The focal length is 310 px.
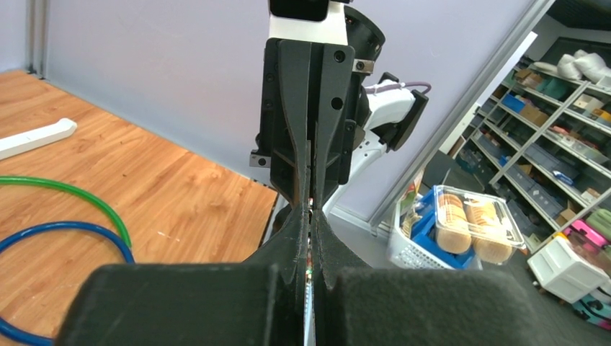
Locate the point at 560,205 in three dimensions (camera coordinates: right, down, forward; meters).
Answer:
(3.038, 0.360, 3.735)

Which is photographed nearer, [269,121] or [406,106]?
[269,121]

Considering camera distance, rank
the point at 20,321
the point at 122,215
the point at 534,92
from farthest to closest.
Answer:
the point at 534,92
the point at 122,215
the point at 20,321

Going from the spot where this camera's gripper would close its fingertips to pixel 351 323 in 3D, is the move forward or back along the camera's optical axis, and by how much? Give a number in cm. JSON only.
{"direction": "back", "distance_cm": 11.6}

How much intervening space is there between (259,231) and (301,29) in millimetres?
546

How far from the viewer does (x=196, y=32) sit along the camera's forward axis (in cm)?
75.4

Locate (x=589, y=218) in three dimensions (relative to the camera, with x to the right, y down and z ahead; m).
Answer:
(2.986, 0.448, 3.292)

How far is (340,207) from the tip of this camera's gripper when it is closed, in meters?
0.795

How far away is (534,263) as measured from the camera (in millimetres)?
3296

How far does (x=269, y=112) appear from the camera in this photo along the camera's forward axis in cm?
22.8

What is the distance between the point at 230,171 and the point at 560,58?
5491mm

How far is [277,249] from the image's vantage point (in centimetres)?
9.0

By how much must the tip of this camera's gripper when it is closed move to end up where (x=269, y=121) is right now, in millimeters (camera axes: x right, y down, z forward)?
(-30, -59, 82)

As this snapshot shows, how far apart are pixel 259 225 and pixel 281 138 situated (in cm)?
52.8

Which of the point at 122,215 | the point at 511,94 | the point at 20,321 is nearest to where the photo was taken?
the point at 20,321

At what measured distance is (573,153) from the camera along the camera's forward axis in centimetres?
366.9

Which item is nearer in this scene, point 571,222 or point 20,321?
point 20,321

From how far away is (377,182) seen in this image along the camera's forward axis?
2.921 feet

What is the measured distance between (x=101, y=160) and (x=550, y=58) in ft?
19.294

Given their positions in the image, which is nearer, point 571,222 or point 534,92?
point 571,222

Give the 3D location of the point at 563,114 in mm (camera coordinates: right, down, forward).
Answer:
(3318, -805, 4045)

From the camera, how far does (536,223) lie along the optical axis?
3.893m

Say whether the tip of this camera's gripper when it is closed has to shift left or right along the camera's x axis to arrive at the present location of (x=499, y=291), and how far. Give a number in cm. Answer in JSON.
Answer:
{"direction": "right", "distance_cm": 2.1}

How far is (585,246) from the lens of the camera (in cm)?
315.9

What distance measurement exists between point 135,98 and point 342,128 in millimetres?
823

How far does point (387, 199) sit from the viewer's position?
0.903m

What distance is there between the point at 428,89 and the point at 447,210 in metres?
0.333
